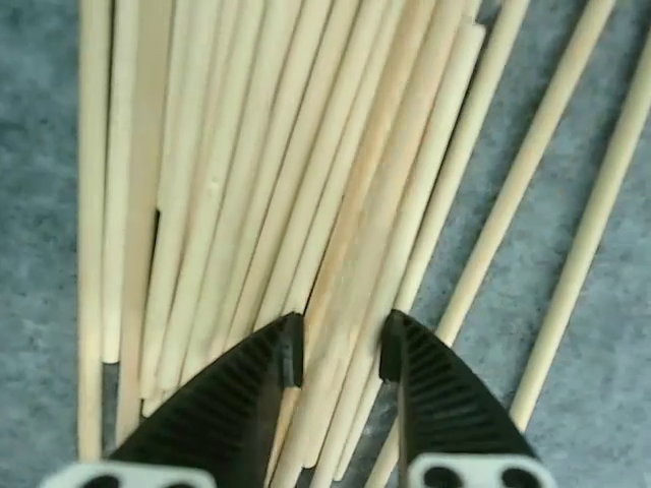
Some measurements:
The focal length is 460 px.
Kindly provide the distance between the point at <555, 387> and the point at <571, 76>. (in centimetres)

about 9.2 cm

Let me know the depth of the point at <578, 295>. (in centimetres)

about 13.4 cm

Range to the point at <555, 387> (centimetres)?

about 14.4 cm

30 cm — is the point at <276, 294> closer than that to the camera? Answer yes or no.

yes

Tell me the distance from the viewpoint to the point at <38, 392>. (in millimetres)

about 147 mm

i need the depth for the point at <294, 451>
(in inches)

about 5.8 in

